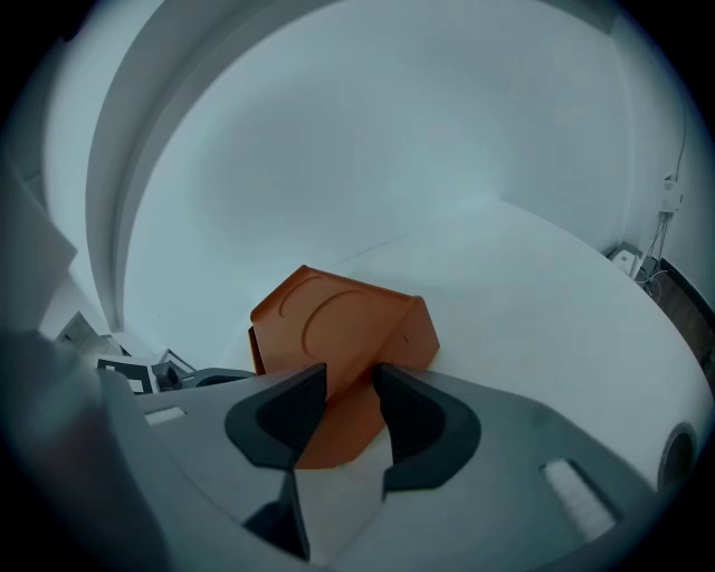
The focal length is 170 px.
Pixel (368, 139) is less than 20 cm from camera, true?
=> No.
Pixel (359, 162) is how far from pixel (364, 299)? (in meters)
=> 0.300 m.
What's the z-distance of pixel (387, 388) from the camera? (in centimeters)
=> 9.0 cm.
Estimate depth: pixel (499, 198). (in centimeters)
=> 31.1 cm.
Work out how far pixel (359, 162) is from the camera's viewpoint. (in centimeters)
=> 29.8 cm.
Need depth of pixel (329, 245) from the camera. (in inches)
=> 16.4 in.
